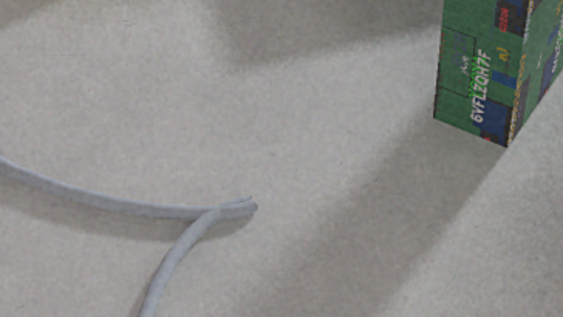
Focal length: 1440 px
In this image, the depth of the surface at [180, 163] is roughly 24.4 inches.
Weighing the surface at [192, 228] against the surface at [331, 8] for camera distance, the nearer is the surface at [192, 228].
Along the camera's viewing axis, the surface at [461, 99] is 24.4 inches out.
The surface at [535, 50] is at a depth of 23.7 inches.
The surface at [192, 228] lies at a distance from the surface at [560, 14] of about 7.2 inches.
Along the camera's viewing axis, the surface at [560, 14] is 24.3 inches out.
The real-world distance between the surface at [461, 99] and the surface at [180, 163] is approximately 4.9 inches.
